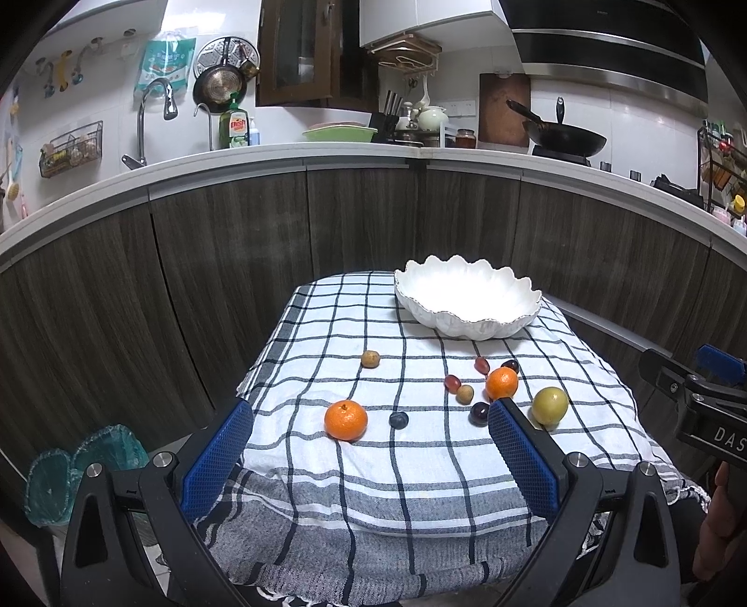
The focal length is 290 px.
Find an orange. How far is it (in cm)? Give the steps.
Location: (346, 420)
Endpoints: (324, 417), (367, 423)
Apparent size = sqrt((367 - 324)^2 + (423 - 417)^2) = 43 px
Actual size ≈ 4.6 cm
Distance from the camera = focal length * actual size / apparent size = 290 * 4.6 / 43 = 31.0 cm
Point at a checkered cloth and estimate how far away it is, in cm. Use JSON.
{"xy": [421, 509], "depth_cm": 22.2}
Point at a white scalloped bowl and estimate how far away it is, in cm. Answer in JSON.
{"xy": [478, 302], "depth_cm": 57.9}
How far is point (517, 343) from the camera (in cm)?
45.1
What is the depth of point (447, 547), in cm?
18.9
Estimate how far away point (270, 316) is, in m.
0.759
